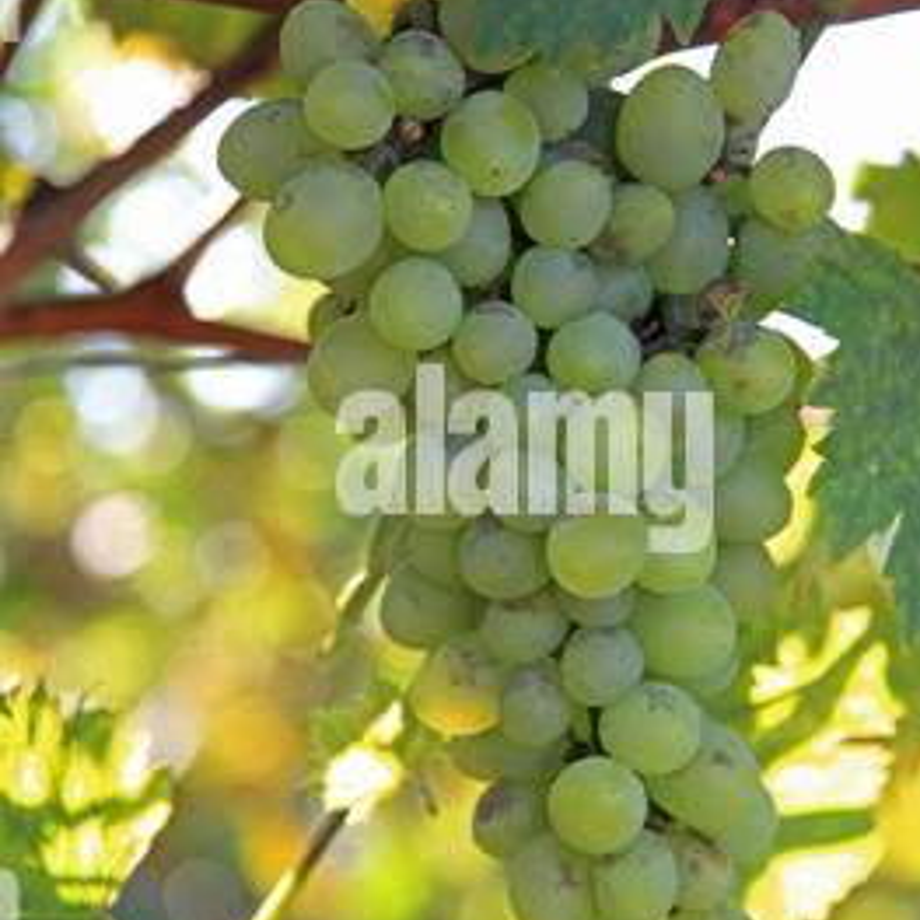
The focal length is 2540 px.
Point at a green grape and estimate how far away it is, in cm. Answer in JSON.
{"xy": [669, 127], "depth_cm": 40.2}
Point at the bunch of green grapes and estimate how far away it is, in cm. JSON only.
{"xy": [564, 536], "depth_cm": 38.9}
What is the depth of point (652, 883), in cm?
39.4
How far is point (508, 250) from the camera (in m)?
0.407
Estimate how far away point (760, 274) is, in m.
0.417
